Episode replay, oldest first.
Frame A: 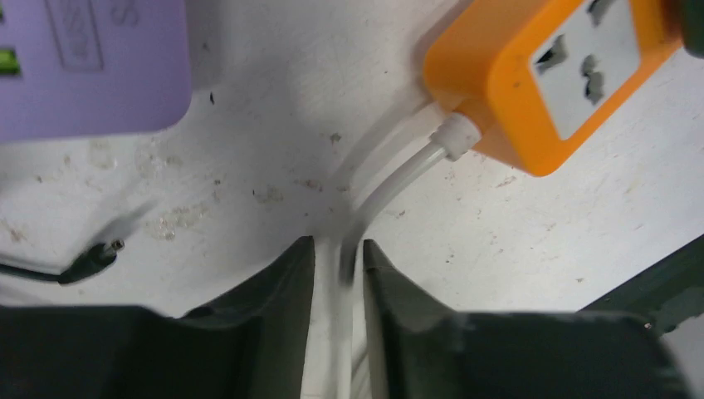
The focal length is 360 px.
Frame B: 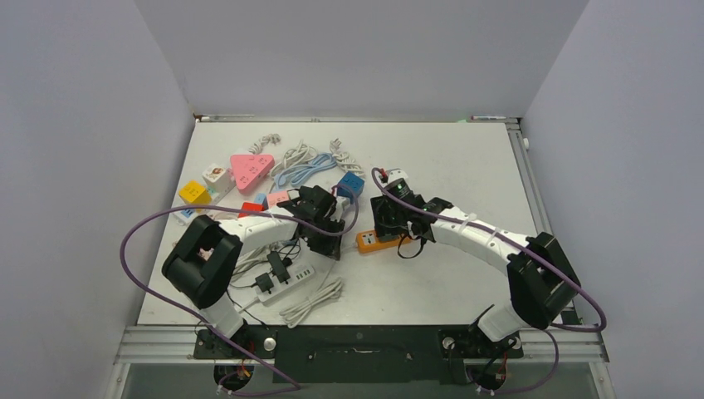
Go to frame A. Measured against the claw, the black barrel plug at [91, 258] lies left.
